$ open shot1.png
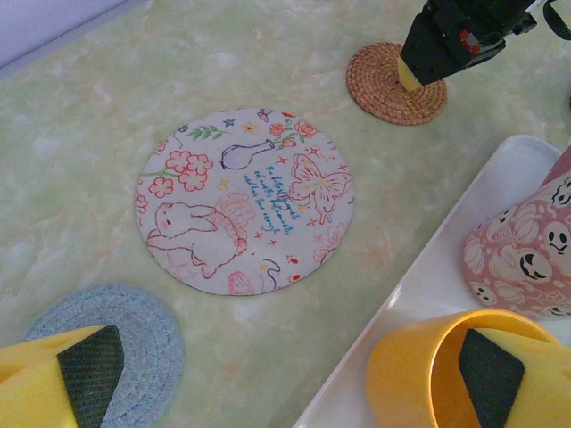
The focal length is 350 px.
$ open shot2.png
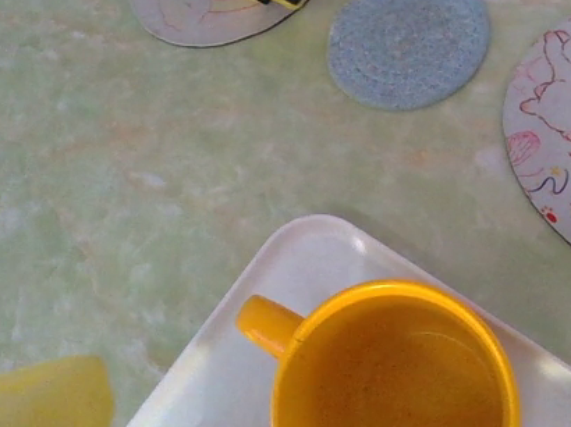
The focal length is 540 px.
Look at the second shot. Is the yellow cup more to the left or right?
right
